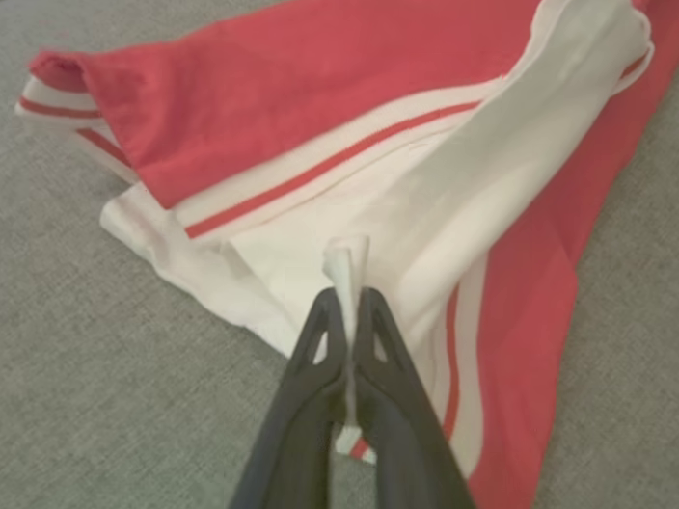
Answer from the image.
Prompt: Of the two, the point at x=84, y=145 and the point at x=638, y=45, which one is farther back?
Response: point at x=84, y=145

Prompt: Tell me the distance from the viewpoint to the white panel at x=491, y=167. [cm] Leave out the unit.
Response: 12.4

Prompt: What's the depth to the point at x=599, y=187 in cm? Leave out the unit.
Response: 16.1

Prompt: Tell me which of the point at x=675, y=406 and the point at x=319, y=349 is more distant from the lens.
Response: point at x=675, y=406

